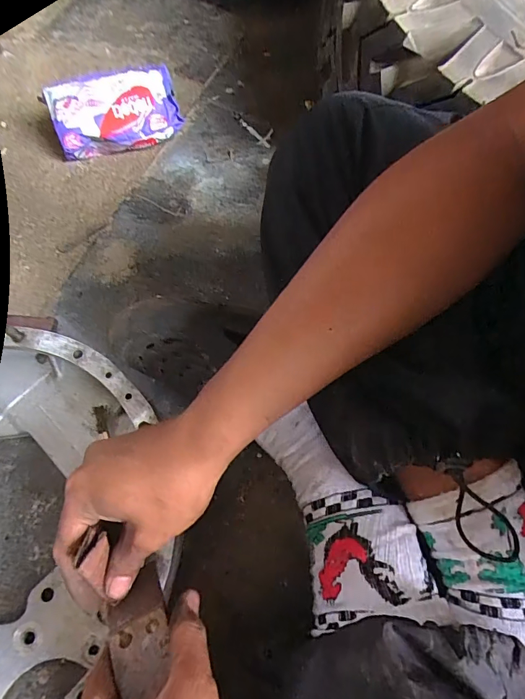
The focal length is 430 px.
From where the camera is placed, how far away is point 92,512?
0.871 feet

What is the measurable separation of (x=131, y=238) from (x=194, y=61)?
12.31 inches

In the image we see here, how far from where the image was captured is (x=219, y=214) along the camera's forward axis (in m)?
0.55

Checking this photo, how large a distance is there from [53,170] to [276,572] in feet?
1.80

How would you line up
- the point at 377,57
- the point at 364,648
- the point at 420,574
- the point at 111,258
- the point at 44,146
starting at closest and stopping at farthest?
the point at 364,648
the point at 420,574
the point at 377,57
the point at 111,258
the point at 44,146

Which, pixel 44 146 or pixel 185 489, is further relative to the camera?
pixel 44 146

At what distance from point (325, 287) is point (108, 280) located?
1.122ft

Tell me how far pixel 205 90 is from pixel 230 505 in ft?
1.84

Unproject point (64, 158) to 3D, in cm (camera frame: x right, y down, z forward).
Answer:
(-26.1, -25.1, 56.5)

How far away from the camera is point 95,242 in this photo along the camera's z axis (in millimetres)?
527

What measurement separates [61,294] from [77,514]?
0.31 metres

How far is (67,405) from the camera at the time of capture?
434mm

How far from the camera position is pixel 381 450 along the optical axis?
0.975 ft

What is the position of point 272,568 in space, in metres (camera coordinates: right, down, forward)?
(0.009, 0.207, 0.407)

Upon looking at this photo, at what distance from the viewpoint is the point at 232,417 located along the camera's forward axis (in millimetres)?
257

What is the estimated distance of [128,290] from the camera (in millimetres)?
506

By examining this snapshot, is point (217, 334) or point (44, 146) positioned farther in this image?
point (44, 146)

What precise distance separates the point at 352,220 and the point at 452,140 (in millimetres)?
72

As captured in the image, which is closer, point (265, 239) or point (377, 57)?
point (265, 239)

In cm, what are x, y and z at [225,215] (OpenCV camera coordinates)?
(-4.7, -17.0, 54.5)

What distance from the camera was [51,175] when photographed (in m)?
0.56

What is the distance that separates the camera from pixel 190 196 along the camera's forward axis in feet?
1.81

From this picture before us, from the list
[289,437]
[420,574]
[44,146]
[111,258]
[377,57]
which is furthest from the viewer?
[44,146]
